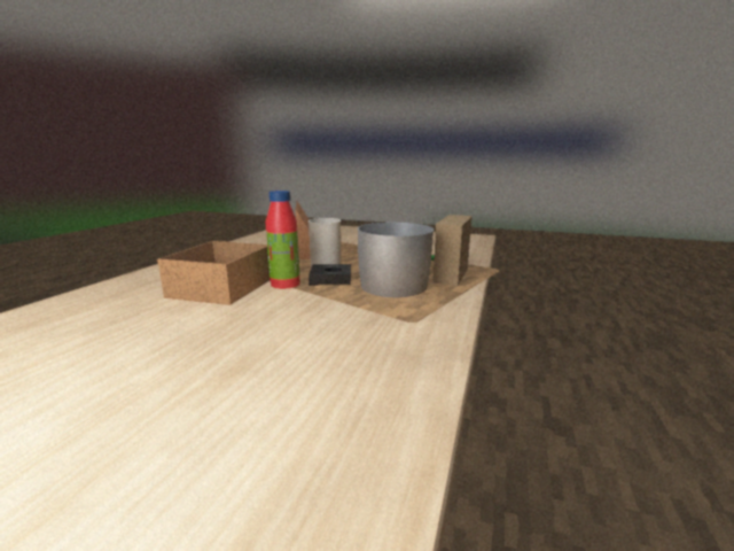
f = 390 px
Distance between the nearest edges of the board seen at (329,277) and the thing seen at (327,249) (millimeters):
24
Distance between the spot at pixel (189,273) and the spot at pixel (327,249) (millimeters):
225
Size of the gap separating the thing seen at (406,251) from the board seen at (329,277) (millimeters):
14
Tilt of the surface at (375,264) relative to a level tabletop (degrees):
87
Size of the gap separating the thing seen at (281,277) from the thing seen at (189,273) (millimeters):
9
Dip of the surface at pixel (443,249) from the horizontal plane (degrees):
90
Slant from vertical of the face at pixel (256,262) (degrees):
0
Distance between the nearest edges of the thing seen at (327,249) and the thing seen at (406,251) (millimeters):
77
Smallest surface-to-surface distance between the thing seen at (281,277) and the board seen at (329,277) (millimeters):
14
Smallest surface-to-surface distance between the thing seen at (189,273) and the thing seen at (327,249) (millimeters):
80
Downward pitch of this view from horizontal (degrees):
17
